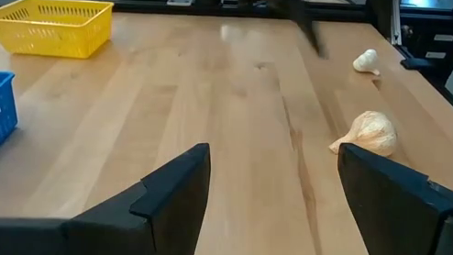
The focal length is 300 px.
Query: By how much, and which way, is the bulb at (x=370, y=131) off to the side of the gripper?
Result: Around 4 in right.
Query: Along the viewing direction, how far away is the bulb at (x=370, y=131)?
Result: That's 12 in.
